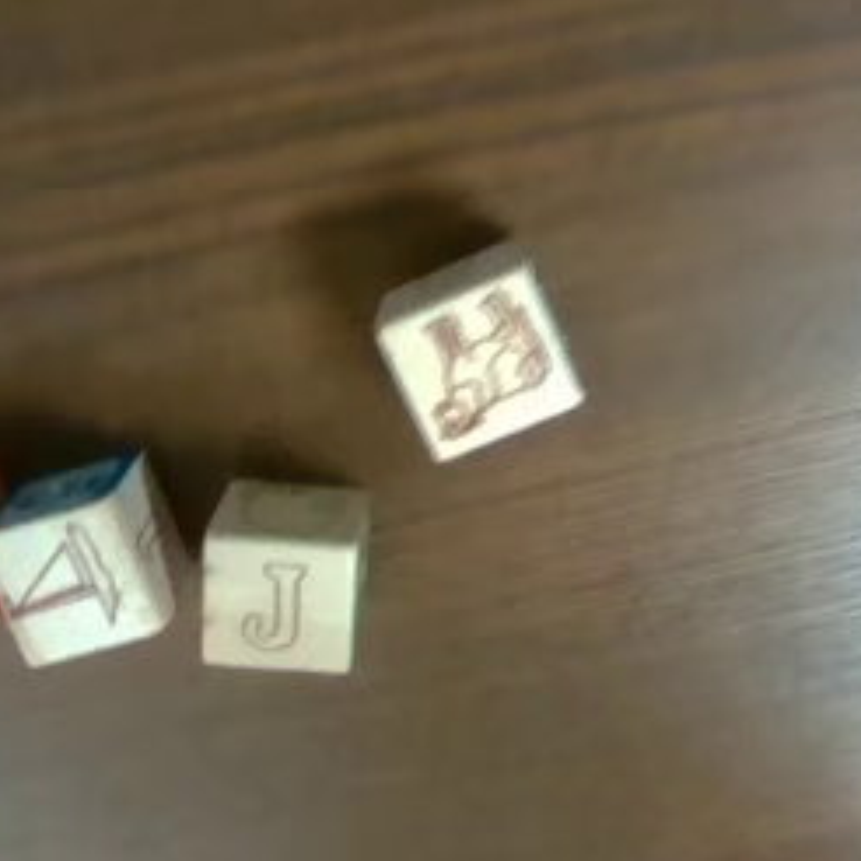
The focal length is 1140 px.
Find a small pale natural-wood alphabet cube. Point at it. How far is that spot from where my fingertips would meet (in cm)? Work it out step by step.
Where the fingertips would meet: at (502, 785), depth: about 9.5 cm
Small pale natural-wood alphabet cube: at (285, 544), depth: about 22.3 cm
Forward = object depth - fingertip depth = 22.3 - 9.5 = 12.8 cm
Right of the fingertips: about -4.3 cm
Down from the fingertips: about 0.0 cm
Total distance = sqrt(forward^2 + right^2 + down^2) = sqrt(12.8^2 + (-4.3)^2 + 0.0^2) = 13.5 cm
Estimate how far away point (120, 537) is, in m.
0.222
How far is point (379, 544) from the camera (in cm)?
25.7
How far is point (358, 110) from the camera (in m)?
0.229
